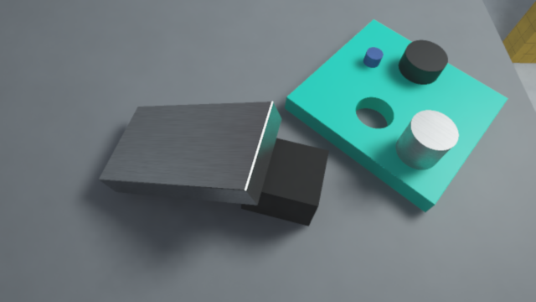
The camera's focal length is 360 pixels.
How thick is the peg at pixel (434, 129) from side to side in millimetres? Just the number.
39
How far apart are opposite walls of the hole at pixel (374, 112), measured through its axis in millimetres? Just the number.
37
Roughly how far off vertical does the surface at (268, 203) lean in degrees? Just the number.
0
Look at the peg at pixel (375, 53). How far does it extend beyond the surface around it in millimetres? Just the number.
12
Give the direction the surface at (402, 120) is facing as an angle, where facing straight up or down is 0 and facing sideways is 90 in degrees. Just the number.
0
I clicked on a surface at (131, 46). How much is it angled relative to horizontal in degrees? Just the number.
0
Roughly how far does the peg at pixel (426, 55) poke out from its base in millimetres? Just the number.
20
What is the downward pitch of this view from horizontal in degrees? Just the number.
60
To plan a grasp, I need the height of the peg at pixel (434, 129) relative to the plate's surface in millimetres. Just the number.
35
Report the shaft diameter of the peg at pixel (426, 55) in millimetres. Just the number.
42
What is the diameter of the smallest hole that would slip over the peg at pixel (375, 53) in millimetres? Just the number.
17
